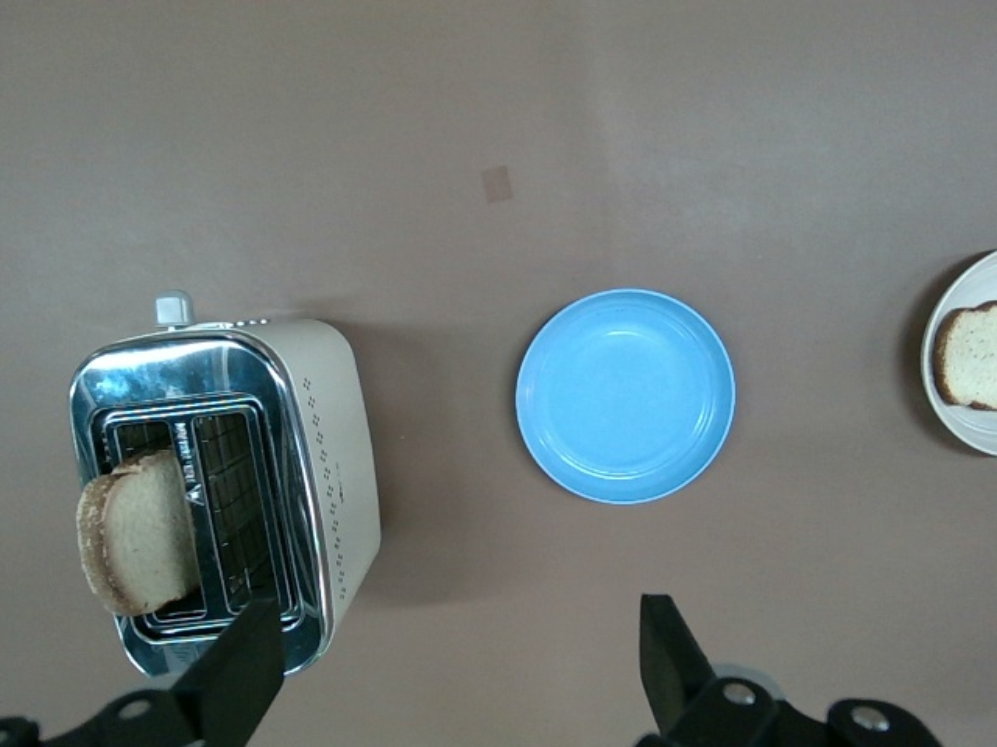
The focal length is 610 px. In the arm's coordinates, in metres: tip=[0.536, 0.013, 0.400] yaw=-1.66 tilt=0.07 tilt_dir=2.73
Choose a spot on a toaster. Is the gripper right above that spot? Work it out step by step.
Toaster: at (254, 403)
Going straight down, the gripper lands at: (502, 377)
Error right in the image: about -0.155 m
Error up in the image: about 0.014 m, ignoring height (the point only appears below the landing spot because of the viewpoint)
Image right, in the arm's axes = (cos(yaw), sin(yaw)) = (cos(-1.66), sin(-1.66)) = (-0.089, -0.996)
Image up, in the arm's axes = (-sin(yaw), cos(yaw)) = (0.996, -0.089)
Move = error right * image right + error up * image up = -0.155 * (-0.089, -0.996) + 0.014 * (0.996, -0.089) = (0.028, 0.153) m
Target = tip + move = (0.536, 0.013) + (0.028, 0.153) = (0.564, 0.166) m
Distance to move = sqrt(0.028^2 + 0.153^2) = 0.156 m
Lined up (within 0.02 m)? 0.156 >= 0.02, so no
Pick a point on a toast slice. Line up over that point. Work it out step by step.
Toast slice: at (133, 514)
Going straight down, the gripper lands at: (502, 377)
Error right in the image: about -0.228 m
Error up in the image: about -0.052 m
Image right, in the arm's axes = (cos(yaw), sin(yaw)) = (cos(-1.66), sin(-1.66)) = (-0.089, -0.996)
Image up, in the arm's axes = (-sin(yaw), cos(yaw)) = (0.996, -0.089)
Move = error right * image right + error up * image up = -0.228 * (-0.089, -0.996) + (-0.052) * (0.996, -0.089) = (-0.032, 0.232) m
Target = tip + move = (0.536, 0.013) + (-0.032, 0.232) = (0.504, 0.245) m
Distance to move = sqrt((-0.032)^2 + 0.232^2) = 0.234 m
Lined up to begin with (within 0.02 m)? 0.234 >= 0.02, so no
